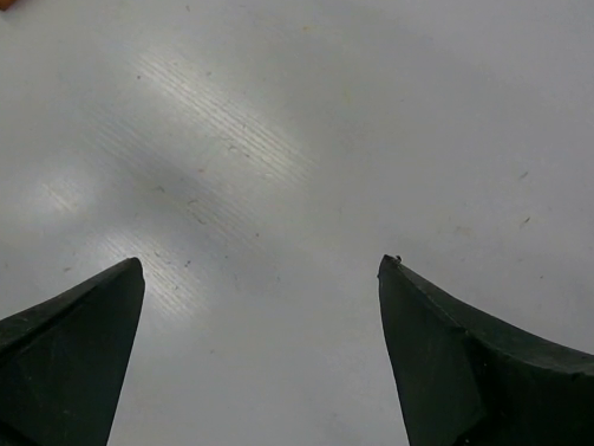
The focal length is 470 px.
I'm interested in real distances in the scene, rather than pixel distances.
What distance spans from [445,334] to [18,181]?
42.8 centimetres

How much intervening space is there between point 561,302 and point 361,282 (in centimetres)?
15.0

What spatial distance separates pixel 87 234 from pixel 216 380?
16.7cm

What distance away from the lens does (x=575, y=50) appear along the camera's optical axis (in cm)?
37.7

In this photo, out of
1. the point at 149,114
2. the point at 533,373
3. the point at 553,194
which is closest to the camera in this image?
the point at 533,373

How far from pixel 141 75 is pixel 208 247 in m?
0.168

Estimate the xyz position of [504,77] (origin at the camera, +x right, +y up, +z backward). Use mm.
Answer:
(168, 118, -380)

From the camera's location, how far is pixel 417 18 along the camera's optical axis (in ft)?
1.279

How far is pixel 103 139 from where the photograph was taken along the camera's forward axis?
0.405 metres

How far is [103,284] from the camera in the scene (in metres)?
0.117

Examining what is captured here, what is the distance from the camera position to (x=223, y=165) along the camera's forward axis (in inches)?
15.48

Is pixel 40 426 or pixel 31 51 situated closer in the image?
pixel 40 426

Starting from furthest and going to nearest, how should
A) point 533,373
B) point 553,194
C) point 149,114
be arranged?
point 149,114, point 553,194, point 533,373

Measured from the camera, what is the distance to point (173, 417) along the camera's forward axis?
0.379 metres

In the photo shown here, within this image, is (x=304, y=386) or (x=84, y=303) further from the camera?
(x=304, y=386)

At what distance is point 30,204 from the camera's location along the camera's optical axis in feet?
1.329

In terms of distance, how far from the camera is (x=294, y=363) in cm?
37.4

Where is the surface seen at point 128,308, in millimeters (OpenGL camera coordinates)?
(-49, -25, -134)

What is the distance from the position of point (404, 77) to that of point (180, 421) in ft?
1.109

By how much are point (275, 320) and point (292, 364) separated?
0.038 meters

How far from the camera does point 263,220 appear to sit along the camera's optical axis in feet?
1.267

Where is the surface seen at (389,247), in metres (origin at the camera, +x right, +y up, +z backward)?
(0.073, -0.020, -0.375)

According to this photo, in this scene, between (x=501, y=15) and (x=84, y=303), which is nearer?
(x=84, y=303)
